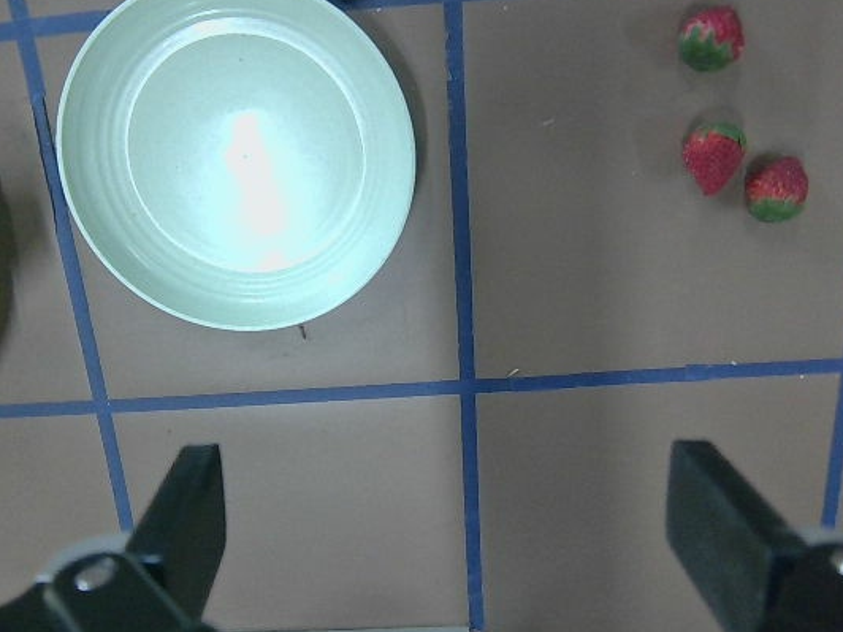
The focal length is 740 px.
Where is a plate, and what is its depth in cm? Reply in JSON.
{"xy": [236, 133], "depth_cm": 41.9}
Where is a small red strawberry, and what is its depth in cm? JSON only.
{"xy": [715, 146], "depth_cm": 39.6}
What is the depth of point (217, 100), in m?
0.413
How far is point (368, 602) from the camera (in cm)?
52.8
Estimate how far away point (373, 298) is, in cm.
45.5
